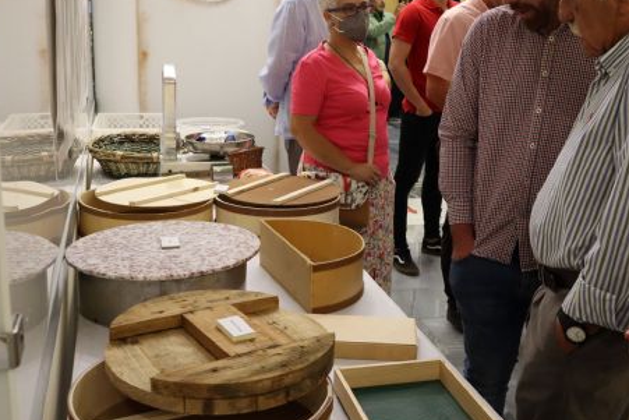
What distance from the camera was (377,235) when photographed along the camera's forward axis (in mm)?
2632

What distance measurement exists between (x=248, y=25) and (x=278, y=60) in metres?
1.23

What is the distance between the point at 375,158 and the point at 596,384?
128 centimetres

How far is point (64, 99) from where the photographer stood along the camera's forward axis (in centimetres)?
155

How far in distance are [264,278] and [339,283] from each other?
24cm

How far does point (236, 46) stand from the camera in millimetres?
4422

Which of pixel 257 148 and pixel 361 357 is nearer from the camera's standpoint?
pixel 361 357

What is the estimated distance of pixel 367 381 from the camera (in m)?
1.18

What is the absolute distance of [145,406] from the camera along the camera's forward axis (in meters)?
1.01

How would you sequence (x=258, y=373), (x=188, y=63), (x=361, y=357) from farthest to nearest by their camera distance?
(x=188, y=63), (x=361, y=357), (x=258, y=373)

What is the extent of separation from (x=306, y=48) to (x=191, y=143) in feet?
2.64

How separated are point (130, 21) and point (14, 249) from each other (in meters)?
3.54

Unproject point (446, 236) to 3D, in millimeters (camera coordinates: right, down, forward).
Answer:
(658, 132, 3416)

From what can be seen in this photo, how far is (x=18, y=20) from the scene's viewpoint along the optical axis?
0.96 metres

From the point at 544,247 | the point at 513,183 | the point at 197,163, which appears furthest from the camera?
the point at 197,163

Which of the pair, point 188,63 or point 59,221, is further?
point 188,63

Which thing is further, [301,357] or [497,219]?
[497,219]

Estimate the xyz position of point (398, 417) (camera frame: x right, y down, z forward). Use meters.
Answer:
(0.13, 0.32, 1.09)

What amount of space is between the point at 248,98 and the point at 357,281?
3196 millimetres

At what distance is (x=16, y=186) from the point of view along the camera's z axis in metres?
0.85

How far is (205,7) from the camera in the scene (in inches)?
170

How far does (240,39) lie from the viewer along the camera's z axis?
442 cm

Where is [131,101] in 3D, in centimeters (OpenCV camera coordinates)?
(-108, -65, 417)
